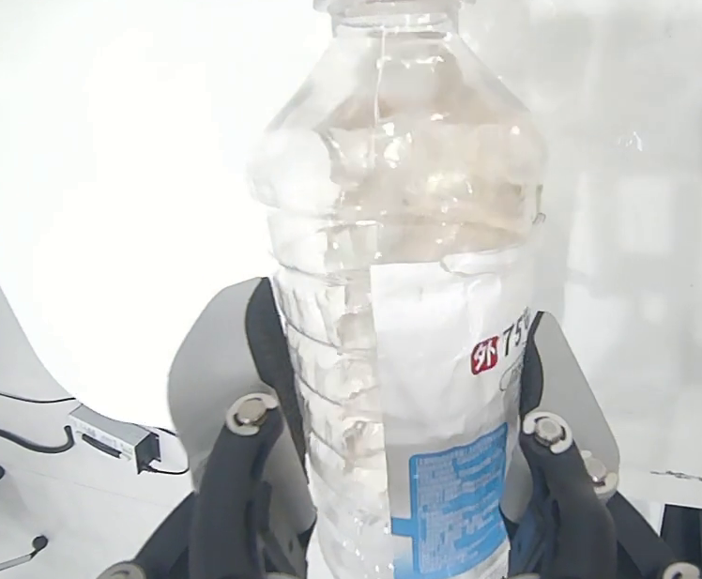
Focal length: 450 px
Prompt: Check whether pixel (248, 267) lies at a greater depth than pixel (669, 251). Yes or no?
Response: yes

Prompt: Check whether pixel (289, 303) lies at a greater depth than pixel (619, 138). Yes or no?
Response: no

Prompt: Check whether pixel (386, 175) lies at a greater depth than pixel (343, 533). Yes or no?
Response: no

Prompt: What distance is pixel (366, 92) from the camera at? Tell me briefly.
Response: 0.083 m or so.

